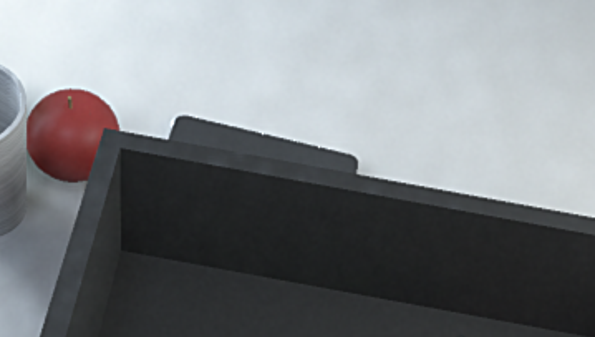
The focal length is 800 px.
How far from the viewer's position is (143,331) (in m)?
0.51

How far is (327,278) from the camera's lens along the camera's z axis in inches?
21.40

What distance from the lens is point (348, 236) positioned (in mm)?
500

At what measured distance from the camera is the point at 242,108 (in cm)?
64.2

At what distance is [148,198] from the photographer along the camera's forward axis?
19.23 inches

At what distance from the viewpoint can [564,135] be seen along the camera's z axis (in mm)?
685
